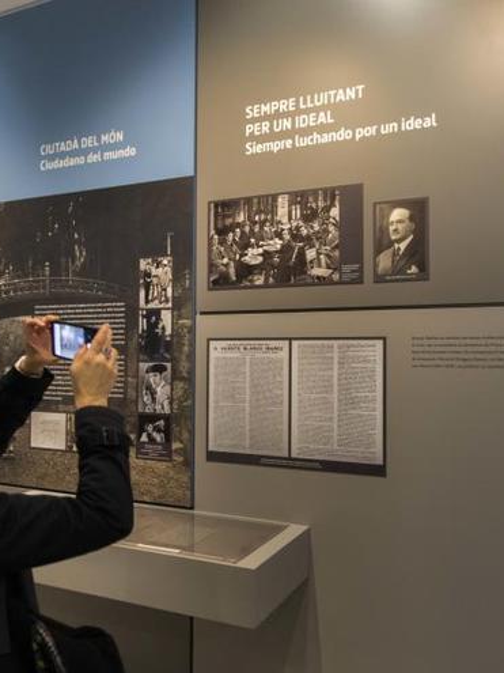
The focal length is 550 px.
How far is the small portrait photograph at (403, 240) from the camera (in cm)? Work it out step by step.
Edge pixels: (400, 199), (400, 282)
Physical size ≈ 29.3 cm
Size in the image = 282 - 199 = 83 px
Distance from the camera = focal length · physical size / size in the image = 550 · 29.3 / 83 = 194.2 cm
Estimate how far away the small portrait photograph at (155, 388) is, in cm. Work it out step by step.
Edge pixels: (157, 362), (155, 413)
Physical size ≈ 21.8 cm
Size in the image = √((157 - 155)² + (413 - 362)²) = 51 px
Distance from the camera = focal length · physical size / size in the image = 550 · 21.8 / 51 = 235.1 cm
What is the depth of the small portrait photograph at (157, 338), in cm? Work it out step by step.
Edge pixels: (155, 308), (155, 361)
Physical size ≈ 22.9 cm
Size in the image = 361 - 308 = 53 px
Distance from the camera = focal length · physical size / size in the image = 550 · 22.9 / 53 = 237.6 cm
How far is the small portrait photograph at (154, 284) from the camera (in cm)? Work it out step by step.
Edge pixels: (156, 256), (156, 307)
Physical size ≈ 22.0 cm
Size in the image = 307 - 256 = 51 px
Distance from the camera = focal length · physical size / size in the image = 550 · 22.0 / 51 = 237.3 cm
